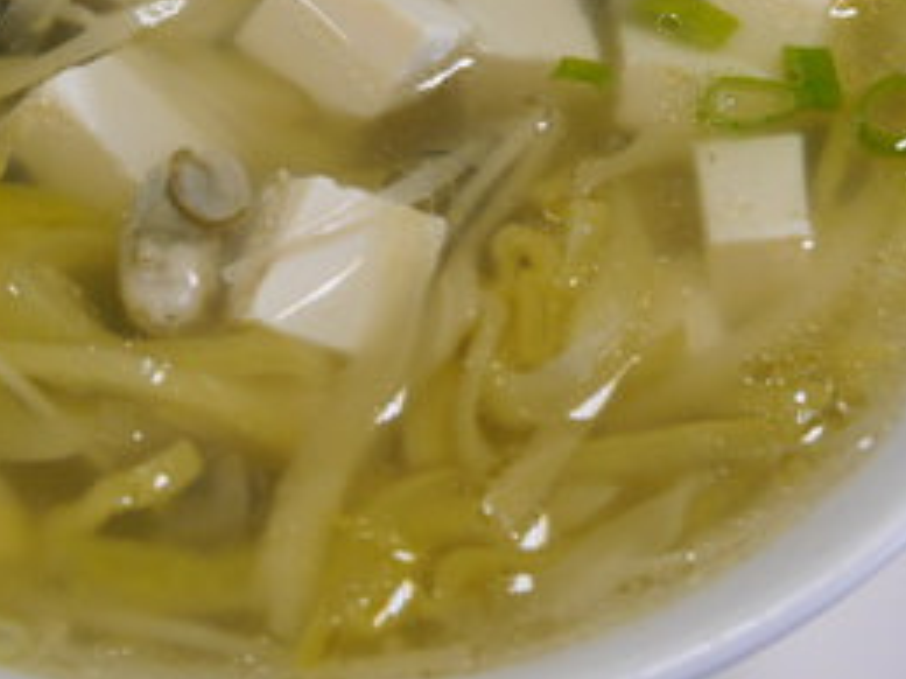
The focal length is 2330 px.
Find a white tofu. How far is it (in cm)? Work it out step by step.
Position in the image: (355, 29)
Endpoints: (250, 15), (466, 47)
Apparent size = √((466 - 250)² + (47 - 15)²) = 218 px
True size ≈ 2.4 cm
Distance from the camera = focal length · true size / apparent size = 2330 · 2.4 / 218 = 25.7 cm
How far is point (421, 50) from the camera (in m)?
0.25
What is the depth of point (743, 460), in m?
0.22
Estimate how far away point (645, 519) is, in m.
0.22
